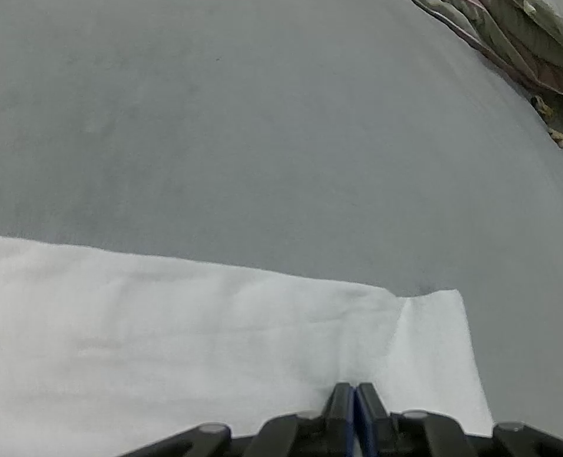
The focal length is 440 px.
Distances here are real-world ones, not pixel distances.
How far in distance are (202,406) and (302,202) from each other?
100 millimetres

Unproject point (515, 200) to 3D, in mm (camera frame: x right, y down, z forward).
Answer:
(200, -30, 338)

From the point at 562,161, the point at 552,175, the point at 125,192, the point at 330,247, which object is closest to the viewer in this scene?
the point at 125,192

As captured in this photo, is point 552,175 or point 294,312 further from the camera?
point 552,175

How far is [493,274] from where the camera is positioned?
242mm

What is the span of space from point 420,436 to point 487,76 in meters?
0.604

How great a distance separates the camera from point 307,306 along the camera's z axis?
14.7 cm

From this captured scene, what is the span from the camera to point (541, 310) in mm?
257

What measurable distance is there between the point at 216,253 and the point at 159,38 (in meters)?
0.122

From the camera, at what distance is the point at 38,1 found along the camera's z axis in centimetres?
16.7

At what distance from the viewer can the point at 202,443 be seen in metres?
0.082

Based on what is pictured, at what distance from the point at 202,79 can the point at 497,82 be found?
54.6cm

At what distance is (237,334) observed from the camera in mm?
125

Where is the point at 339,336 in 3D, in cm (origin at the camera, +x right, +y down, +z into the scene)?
(2.0, 3.7, 14.6)

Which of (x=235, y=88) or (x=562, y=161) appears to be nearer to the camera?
(x=235, y=88)

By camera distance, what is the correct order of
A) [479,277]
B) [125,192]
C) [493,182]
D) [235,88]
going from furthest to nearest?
[493,182], [479,277], [235,88], [125,192]

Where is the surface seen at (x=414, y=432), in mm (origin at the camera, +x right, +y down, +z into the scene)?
(31, 49, 94)

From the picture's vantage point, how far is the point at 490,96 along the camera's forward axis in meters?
0.498

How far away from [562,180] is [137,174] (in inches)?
20.63

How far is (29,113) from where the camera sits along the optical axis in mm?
135

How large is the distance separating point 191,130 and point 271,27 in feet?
0.436

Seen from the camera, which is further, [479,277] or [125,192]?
[479,277]

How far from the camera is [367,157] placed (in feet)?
0.766
